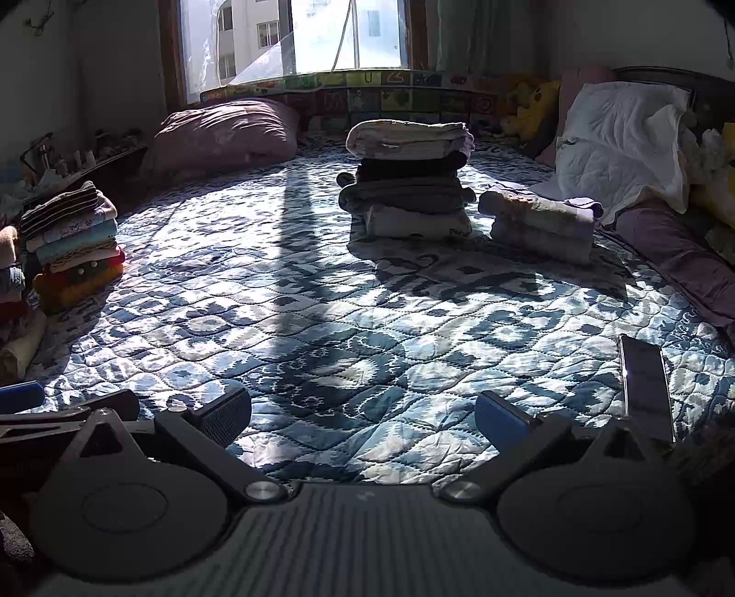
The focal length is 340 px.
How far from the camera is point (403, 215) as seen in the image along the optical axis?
0.608 m

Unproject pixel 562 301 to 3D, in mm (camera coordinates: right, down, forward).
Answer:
(296, -13, 446)

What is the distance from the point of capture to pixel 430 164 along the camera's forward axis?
61.2 cm

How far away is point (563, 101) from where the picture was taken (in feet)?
3.683

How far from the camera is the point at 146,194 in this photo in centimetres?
123.9

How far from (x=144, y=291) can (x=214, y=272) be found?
0.140m

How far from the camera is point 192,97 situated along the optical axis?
155.4cm

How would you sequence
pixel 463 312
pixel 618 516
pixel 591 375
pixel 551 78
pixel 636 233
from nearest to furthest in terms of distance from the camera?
1. pixel 618 516
2. pixel 591 375
3. pixel 463 312
4. pixel 636 233
5. pixel 551 78

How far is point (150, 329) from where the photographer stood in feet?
1.429

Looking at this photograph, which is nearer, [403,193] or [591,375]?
[591,375]

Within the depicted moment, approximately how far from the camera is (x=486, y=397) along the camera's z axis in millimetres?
122

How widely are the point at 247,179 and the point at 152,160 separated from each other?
0.532m

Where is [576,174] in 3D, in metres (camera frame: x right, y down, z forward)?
(0.621, -0.393, 0.794)

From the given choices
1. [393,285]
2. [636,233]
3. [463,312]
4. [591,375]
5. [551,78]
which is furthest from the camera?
[551,78]

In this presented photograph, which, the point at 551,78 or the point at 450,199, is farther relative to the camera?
the point at 551,78

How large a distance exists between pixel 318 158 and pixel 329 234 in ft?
2.809

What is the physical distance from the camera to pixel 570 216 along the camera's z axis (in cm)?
50.9

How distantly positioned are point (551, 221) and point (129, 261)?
0.884 metres

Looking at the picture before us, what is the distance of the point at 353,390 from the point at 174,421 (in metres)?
0.278

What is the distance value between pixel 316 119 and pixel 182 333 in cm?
168.9

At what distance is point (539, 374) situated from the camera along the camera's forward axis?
13.49 inches

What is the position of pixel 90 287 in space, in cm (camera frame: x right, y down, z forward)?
(-55.6, -4.5, 53.7)

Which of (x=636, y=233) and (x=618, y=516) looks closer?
(x=618, y=516)
